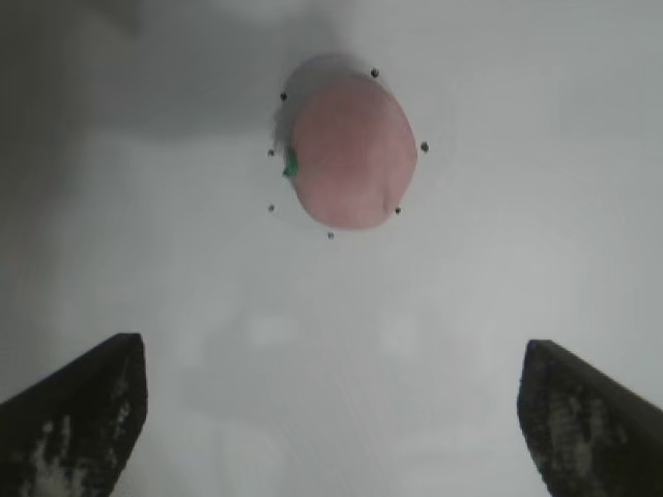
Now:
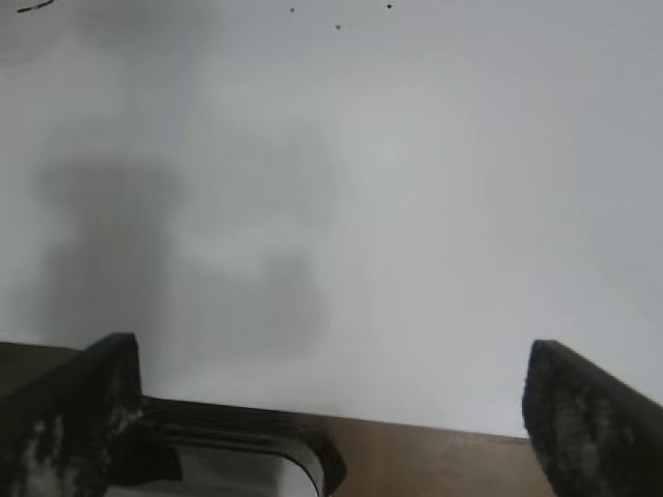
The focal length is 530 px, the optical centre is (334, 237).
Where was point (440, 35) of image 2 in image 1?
[445, 287]
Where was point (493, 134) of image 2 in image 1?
[494, 407]
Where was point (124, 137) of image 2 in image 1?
hidden
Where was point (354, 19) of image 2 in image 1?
[343, 260]
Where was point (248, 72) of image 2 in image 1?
[217, 318]
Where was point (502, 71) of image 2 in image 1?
[514, 337]
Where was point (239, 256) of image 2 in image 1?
out of view
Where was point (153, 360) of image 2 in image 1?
out of view
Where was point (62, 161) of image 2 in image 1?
out of view
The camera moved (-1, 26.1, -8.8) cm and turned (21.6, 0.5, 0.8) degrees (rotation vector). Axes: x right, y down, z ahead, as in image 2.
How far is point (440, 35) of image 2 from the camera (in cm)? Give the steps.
Match in image 1: (445, 287)
Lens distortion: small
Corrected for the turn = (445, 287) rotated by (-21.6, -0.5, -0.8) degrees = (455, 505)
Parallax in y = 505 - 35 = 470 px
Pixels from centre = 505 - 237 = 268 px
Depth = (focal length * move down - pixels from centre * move ahead) / parallax = (530 * 26.1 - 268 * (-8.8)) / 470 = (13833 - (-2358.4)) / 470 = 16191.4 / 470 = 34.4 cm
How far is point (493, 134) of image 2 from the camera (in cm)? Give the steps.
Match in image 1: (494, 407)
Lens distortion: small
Corrected for the turn = (494, 407) rotated by (-21.6, -0.5, -0.8) degrees = (530, 668)
Parallax in y = 668 - 134 = 534 px
Pixels from centre = 668 - 237 = 431 px
Depth = (focal length * move down - pixels from centre * move ahead) / parallax = (530 * 26.1 - 431 * (-8.8)) / 534 = (13833 - (-3792.8)) / 534 = 17625.8 / 534 = 33.0 cm
